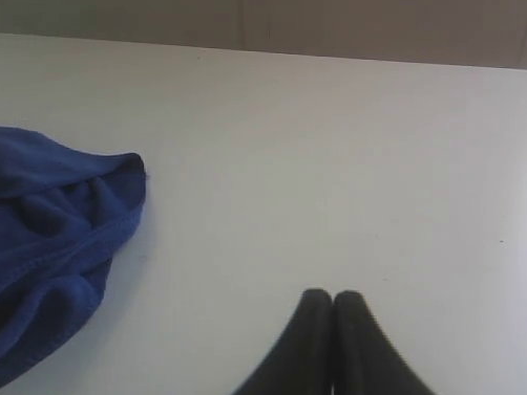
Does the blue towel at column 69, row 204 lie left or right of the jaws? Left
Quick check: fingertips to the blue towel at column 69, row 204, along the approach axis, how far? 26cm
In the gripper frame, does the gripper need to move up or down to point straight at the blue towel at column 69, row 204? Down
